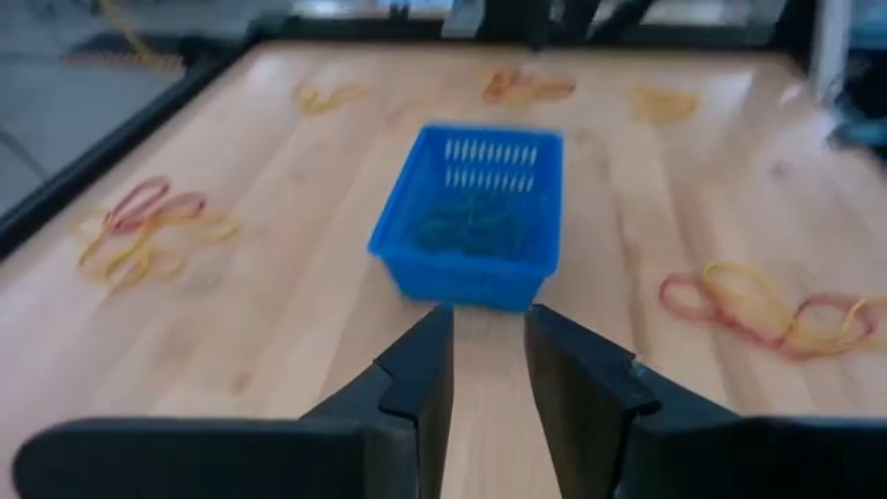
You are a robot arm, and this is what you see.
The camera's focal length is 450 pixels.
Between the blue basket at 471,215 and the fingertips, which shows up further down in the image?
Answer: the fingertips
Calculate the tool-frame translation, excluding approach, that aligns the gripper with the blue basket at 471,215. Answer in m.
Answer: right 0.009 metres; down 0.037 metres
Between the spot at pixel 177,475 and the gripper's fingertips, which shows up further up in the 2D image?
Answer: the gripper's fingertips
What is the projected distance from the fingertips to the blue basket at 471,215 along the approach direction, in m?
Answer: 0.247 metres
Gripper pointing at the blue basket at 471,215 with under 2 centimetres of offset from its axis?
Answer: no
